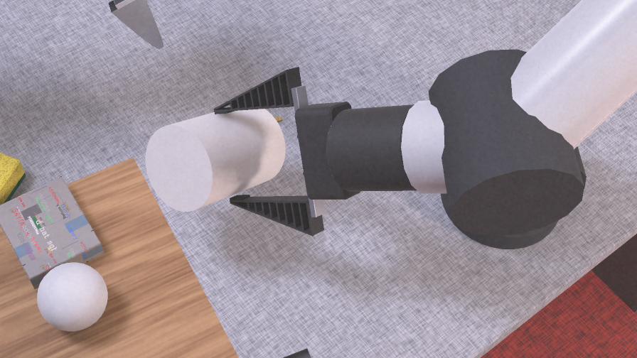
The range from the camera to the spot at (286,121) is 106.8 centimeters.
The ball near (72,296) has a depth from the camera of 87.4 centimeters.
The box near (48,229) lies at roughly 95.3 centimeters from the camera.
Taking the spot at (458,169) as the reference, the mug near (214,157) is farther away by 15.0 centimeters.
